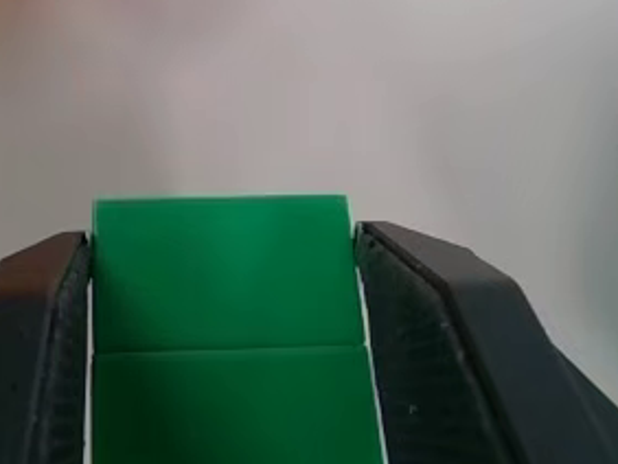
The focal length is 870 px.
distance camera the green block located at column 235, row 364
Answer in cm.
9.5
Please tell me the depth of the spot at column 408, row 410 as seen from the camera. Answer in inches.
3.3
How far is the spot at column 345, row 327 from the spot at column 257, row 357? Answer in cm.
1.1
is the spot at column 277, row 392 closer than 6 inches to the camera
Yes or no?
yes
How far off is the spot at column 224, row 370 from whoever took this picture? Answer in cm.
9.5
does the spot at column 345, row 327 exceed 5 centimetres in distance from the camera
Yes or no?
yes
